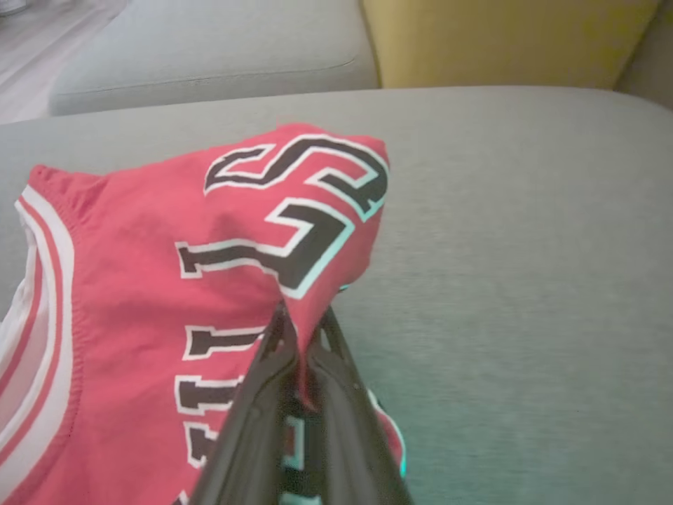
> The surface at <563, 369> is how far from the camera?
Around 0.18 m
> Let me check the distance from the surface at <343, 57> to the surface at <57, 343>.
Around 0.55 m
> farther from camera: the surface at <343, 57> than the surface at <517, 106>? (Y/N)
Y
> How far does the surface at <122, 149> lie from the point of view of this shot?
Around 0.31 m
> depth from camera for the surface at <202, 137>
Around 0.31 m
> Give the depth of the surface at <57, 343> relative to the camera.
Around 0.13 m
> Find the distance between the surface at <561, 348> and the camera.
Around 0.18 m
